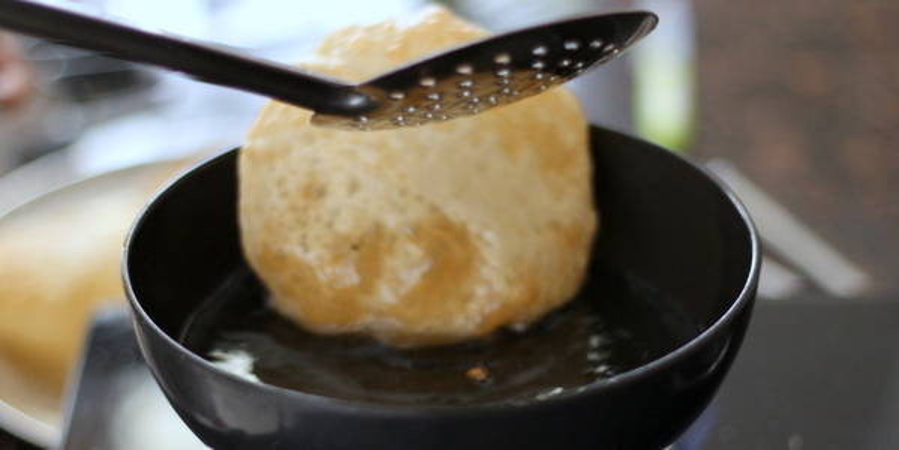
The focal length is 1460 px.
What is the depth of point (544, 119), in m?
0.533
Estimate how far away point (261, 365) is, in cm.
49.7
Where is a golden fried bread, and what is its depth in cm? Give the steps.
Pixel: (418, 206)
Edge pixels: (241, 203), (592, 209)
Apparent size = sqrt((592 - 241)^2 + (209 - 203)^2) = 351 px
Physical size: about 12.3 cm
Depth = focal length * physical size / apparent size = 1460 * 12.3 / 351 = 51.2 cm
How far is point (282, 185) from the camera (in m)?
0.513
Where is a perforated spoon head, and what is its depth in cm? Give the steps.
Pixel: (492, 72)
Edge pixels: (315, 123), (657, 21)
Apparent size = sqrt((657 - 315)^2 + (123 - 21)^2) = 357 px
Physical size: about 11.2 cm
Depth = focal length * physical size / apparent size = 1460 * 11.2 / 357 = 45.8 cm
